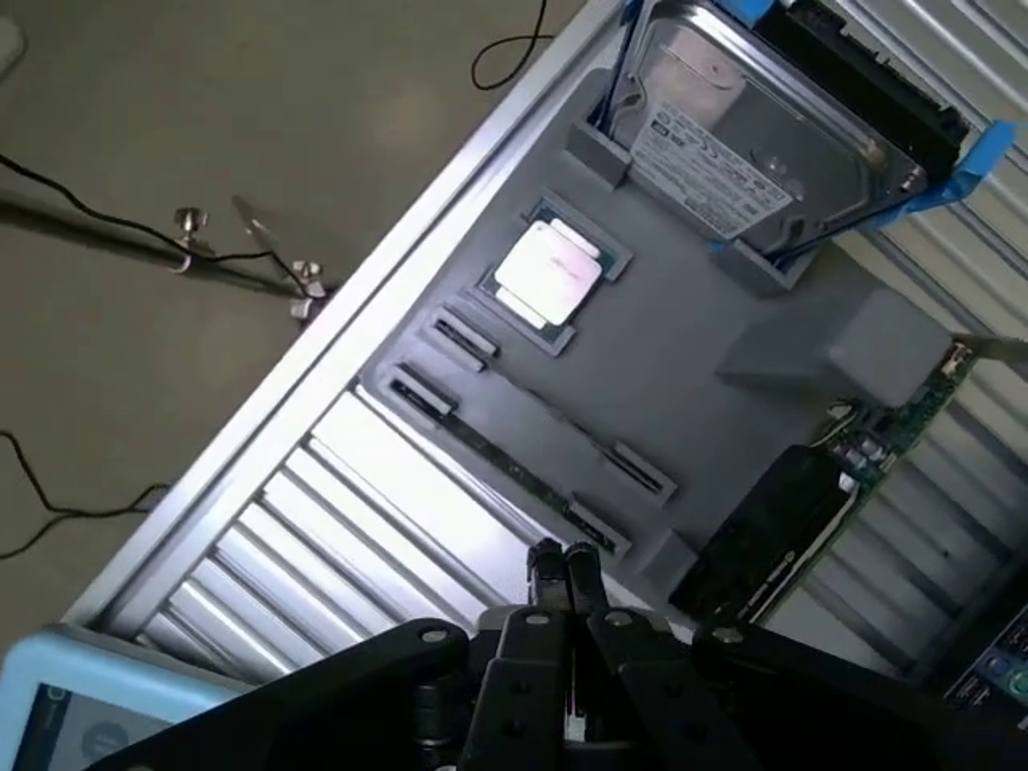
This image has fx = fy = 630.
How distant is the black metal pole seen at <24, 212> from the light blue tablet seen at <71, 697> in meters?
0.269 m
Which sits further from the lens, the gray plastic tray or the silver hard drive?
The gray plastic tray
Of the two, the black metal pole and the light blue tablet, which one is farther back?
The black metal pole
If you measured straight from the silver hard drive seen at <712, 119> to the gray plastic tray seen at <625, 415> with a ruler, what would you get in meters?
0.150 m
